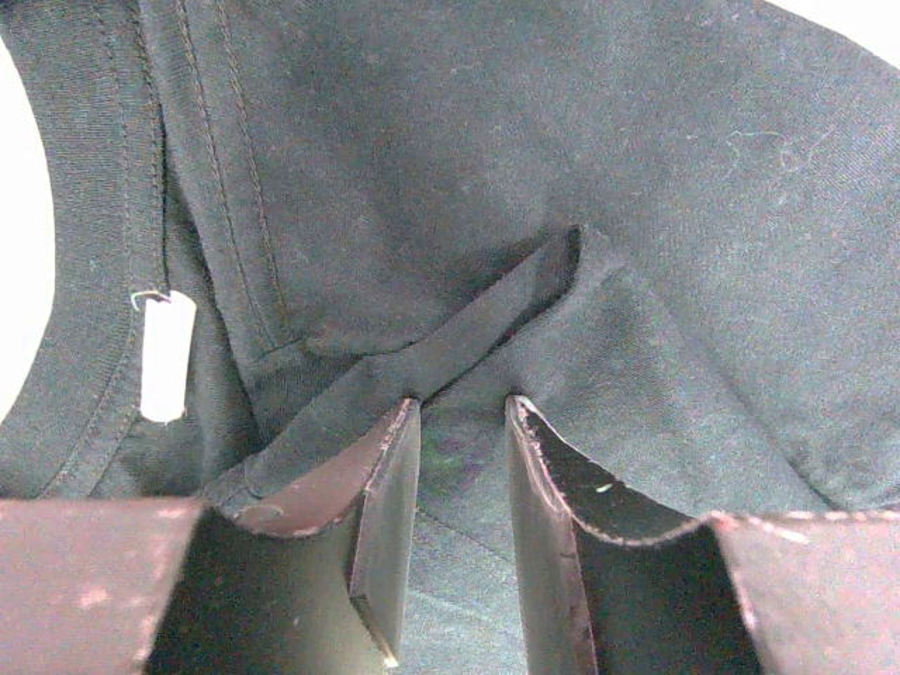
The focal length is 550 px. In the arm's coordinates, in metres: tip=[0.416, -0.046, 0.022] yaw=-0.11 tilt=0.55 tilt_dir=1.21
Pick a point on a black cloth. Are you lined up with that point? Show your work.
Black cloth: pixel (616, 211)
Where the gripper would land: (460, 409)
Error right in the picture ≈ 0.039 m
Error up in the picture ≈ 0.052 m
Picture right, in the arm's axes = (cos(yaw), sin(yaw)) = (cos(-0.11), sin(-0.11)) = (0.994, -0.110)
Picture up, in the arm's axes = (-sin(yaw), cos(yaw)) = (0.110, 0.994)
Move = error right × picture right + error up × picture up = 0.039 × (0.994, -0.110) + 0.052 × (0.110, 0.994) = (0.044, 0.047) m
New position = tip + move = (0.416, -0.046) + (0.044, 0.047) = (0.460, 0.001) m
Length of the move = √(0.044² + 0.047²) = 0.064 m
Lined up (within 0.02 m)? 0.064 ≥ 0.02, so no
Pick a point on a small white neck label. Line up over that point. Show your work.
Small white neck label: pixel (166, 324)
Where the gripper would land: (460, 409)
Error right in the picture ≈ -0.071 m
Error up in the picture ≈ 0.028 m
Picture right, in the arm's axes = (cos(yaw), sin(yaw)) = (cos(-0.11), sin(-0.11)) = (0.994, -0.110)
Picture up, in the arm's axes = (-sin(yaw), cos(yaw)) = (0.110, 0.994)
Move = error right × picture right + error up × picture up = -0.071 × (0.994, -0.110) + 0.028 × (0.110, 0.994) = (-0.067, 0.036) m
New position = tip + move = (0.416, -0.046) + (-0.067, 0.036) = (0.349, -0.010) m
Length of the move = √((-0.067)² + 0.036²) = 0.076 m
Lined up before moving (within 0.02 m)? 0.076 ≥ 0.02, so no
